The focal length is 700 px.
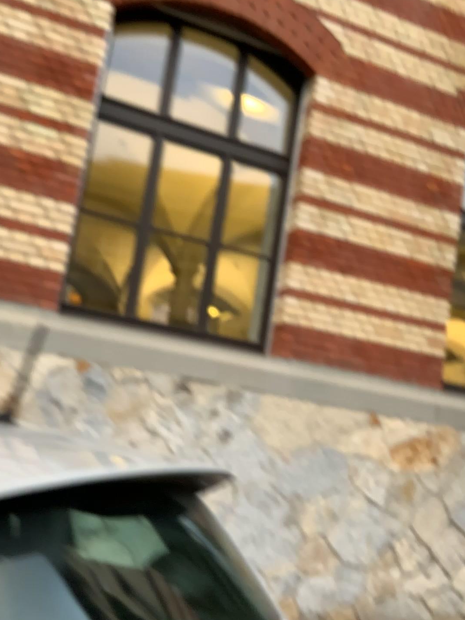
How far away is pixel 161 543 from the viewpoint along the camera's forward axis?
138cm

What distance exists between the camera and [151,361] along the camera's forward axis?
4950mm

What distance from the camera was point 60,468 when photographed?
45.1 inches

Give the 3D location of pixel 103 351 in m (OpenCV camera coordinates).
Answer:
(-0.88, 0.28, 4.77)

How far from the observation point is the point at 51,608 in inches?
41.3

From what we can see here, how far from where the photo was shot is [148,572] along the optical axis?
1264 mm

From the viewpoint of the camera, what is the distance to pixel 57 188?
16.2 feet

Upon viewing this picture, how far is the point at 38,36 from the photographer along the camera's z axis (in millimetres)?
4949

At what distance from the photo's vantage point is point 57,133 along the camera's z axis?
497 centimetres

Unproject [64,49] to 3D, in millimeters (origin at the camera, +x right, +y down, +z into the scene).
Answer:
(-1180, -1827, 5021)

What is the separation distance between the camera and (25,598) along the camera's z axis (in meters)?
1.02

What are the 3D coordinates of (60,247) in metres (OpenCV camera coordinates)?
(-1.19, -0.43, 4.92)
